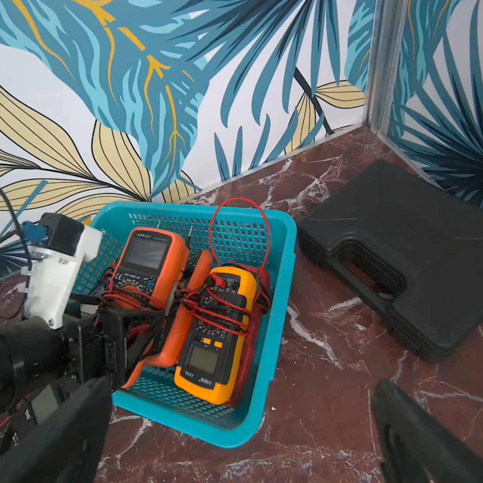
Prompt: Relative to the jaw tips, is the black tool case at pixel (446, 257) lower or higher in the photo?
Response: higher

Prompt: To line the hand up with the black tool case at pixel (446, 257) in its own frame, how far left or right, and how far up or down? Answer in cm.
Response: 25.5 cm to the right / 8.0 cm down

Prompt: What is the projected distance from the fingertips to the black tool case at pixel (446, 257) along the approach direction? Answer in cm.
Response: 22.7 cm

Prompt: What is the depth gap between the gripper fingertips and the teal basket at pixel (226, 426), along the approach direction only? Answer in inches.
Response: 3.8 in

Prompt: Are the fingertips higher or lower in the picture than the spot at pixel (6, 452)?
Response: higher

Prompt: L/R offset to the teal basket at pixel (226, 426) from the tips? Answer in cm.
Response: 1.2 cm to the left

